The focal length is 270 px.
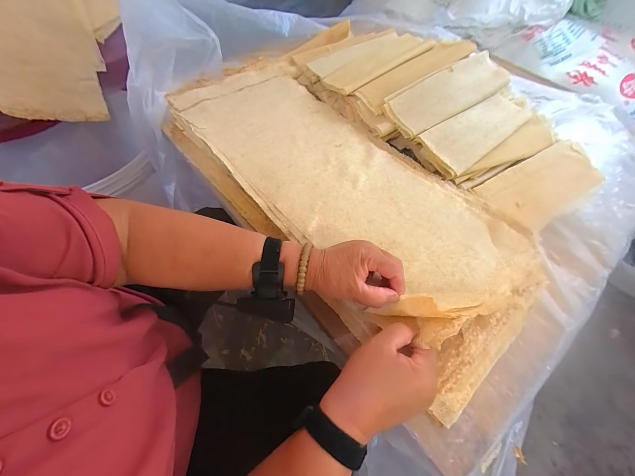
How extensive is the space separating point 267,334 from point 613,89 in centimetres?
143.1

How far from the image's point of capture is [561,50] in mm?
978

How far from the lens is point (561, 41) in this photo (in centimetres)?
97.9

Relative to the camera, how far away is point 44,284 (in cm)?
21.7

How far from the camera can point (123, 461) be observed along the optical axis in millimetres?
207

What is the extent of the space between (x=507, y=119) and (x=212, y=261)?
63.1 centimetres

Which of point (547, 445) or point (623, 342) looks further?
point (623, 342)

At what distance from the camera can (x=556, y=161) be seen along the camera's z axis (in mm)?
536

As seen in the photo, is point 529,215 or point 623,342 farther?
point 623,342

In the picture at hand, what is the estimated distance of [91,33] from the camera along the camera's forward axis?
0.656 m

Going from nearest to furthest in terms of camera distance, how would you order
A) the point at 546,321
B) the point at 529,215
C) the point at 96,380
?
the point at 96,380 → the point at 546,321 → the point at 529,215

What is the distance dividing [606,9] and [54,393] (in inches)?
88.78

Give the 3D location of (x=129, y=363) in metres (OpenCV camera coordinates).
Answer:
(-0.179, 0.119, 0.253)

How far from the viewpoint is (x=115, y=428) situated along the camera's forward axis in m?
0.211

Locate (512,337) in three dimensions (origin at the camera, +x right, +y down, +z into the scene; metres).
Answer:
(0.275, 0.141, 0.376)

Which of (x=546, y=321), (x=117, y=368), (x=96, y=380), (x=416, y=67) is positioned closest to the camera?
(x=96, y=380)

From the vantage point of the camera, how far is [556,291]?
1.399 feet

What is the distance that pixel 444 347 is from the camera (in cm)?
32.7

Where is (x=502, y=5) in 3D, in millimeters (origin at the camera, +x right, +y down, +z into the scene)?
(746, -941, 1077)

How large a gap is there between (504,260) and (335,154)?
337 millimetres

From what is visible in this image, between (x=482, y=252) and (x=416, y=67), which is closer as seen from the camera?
(x=482, y=252)

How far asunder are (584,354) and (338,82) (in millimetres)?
1141

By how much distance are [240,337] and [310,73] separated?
0.792 meters
